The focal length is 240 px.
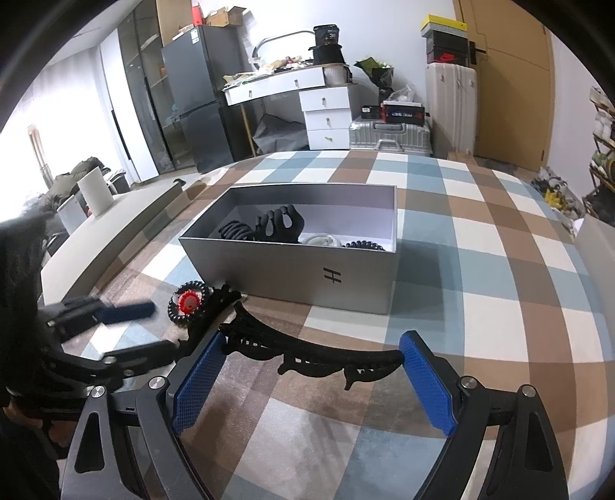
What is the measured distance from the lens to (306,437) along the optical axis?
0.401ft

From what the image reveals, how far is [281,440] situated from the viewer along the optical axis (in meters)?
0.12

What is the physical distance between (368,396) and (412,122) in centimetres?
135.9

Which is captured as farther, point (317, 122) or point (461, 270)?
point (317, 122)

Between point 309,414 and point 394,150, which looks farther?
point 394,150

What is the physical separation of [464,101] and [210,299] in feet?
5.24

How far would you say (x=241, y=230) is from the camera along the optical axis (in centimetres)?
21.6

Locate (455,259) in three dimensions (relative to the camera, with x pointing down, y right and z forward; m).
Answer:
(-0.008, 0.144, 0.212)

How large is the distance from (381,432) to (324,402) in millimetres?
43

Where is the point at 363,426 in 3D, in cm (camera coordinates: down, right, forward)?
(10.0, 3.1, 12.3)

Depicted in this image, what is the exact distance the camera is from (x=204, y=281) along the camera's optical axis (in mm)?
229

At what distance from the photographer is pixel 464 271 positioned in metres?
0.20

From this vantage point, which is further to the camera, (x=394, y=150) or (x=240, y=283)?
(x=394, y=150)

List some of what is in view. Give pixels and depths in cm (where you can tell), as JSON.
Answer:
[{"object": "long black curved hair clip", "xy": [314, 356], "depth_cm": 10.4}, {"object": "white cup", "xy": [95, 192]}, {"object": "grey open box", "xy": [307, 269], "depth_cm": 16.7}, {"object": "beige ledge", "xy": [115, 230], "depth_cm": 30.0}, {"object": "black coil band", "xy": [365, 244]}]

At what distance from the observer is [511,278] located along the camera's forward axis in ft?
0.59

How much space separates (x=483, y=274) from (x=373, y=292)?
0.13m

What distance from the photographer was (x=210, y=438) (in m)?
0.12

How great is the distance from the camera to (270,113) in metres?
1.87
